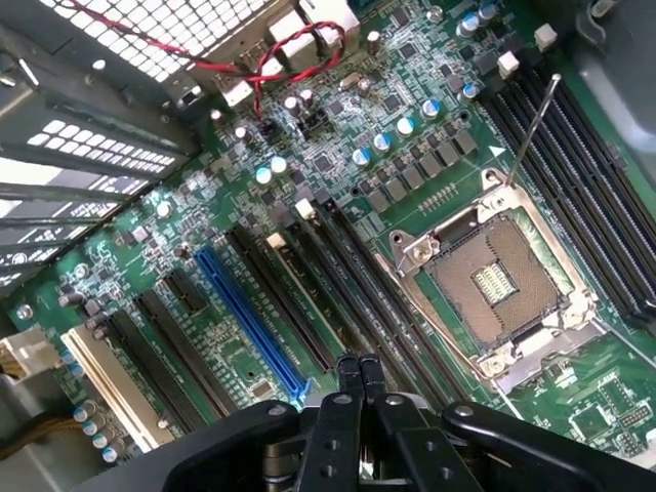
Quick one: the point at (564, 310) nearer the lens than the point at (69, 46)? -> No.
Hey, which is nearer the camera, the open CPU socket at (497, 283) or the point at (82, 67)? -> The point at (82, 67).
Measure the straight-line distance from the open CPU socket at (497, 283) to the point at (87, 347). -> Approximately 21.6cm.
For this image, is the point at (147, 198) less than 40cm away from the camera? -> Yes.
